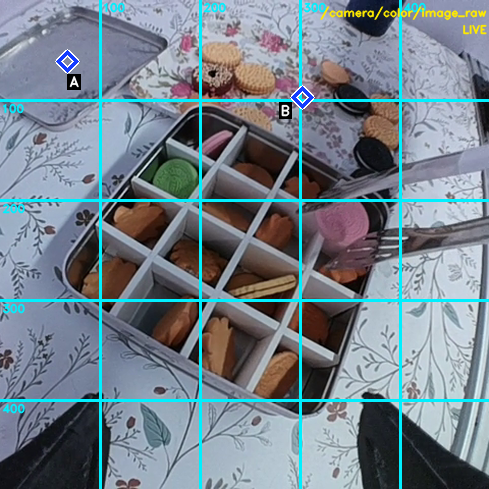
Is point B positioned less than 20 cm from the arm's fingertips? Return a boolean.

False

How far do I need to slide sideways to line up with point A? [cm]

Left: 19.3 cm.

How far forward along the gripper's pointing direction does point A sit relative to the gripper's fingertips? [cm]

33.0 cm.

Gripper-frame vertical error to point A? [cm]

Up: 12.9 cm.

